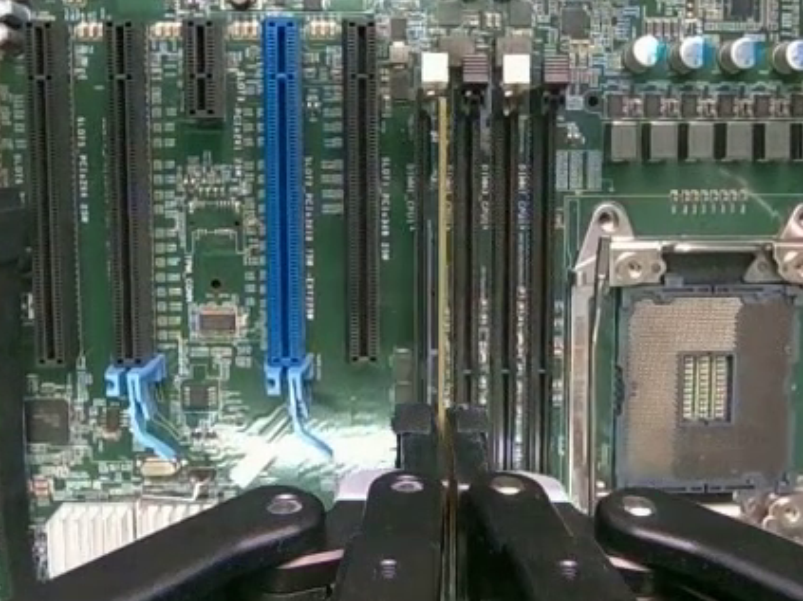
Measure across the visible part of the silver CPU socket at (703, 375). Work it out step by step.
Physical span ≈ 7.3 cm
Edge pixels: (703, 237), (703, 493)
Apparent span = 493 - 237 = 256 px
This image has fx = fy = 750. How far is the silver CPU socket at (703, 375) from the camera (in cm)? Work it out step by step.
Distance from the camera = focal length · physical span / apparent span = 750 · 7.3 / 256 = 21.4 cm
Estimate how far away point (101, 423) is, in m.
0.204
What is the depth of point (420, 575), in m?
0.082
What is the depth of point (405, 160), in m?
0.202
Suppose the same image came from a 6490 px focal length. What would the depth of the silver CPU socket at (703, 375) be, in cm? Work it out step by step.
Distance from the camera = focal length · physical span / apparent span = 6490 · 7.3 / 256 = 185.1 cm
